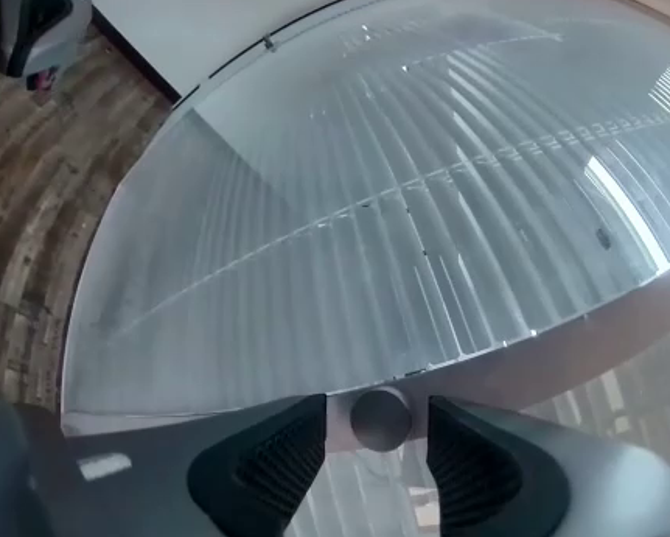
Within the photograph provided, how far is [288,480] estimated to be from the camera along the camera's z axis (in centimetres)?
6.5

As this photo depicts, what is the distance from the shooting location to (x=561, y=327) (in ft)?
0.25

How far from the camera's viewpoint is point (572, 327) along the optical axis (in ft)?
0.25

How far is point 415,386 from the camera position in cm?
9.8

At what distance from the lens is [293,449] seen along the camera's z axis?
7.0 centimetres

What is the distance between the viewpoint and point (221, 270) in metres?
0.25

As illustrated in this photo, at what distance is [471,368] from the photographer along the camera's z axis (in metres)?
0.09

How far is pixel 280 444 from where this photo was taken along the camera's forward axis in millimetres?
64

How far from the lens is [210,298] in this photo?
0.23 m
